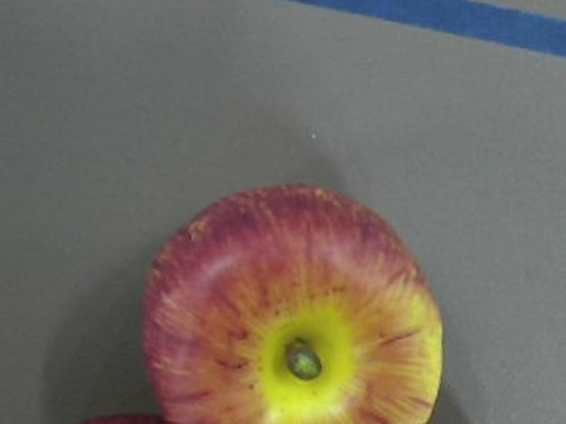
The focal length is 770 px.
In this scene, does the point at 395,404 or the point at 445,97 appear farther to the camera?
the point at 445,97

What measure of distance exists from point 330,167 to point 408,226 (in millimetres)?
28

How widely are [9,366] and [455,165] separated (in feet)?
0.456

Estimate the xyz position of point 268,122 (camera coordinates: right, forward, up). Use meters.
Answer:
(-0.004, 0.215, 0.025)

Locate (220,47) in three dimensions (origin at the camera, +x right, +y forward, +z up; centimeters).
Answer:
(-1.7, 21.2, 4.5)

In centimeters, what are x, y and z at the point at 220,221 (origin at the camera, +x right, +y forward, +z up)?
(-1.4, 16.8, -0.2)

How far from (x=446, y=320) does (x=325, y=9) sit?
0.094 metres

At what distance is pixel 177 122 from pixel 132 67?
0.063ft

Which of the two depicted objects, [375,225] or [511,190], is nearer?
[375,225]

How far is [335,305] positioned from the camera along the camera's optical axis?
0.532 ft

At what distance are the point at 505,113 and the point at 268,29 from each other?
0.230 ft

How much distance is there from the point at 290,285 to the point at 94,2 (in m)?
0.102

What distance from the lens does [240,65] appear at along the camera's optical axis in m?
0.213

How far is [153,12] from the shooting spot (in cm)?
21.0

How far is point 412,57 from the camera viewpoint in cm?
21.6

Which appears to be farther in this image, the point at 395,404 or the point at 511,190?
the point at 511,190

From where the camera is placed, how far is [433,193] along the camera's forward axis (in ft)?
0.724

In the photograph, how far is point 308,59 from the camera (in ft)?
0.703

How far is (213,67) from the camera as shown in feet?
0.698

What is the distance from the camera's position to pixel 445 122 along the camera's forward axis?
0.219 m

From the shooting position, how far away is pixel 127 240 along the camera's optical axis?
0.216 metres
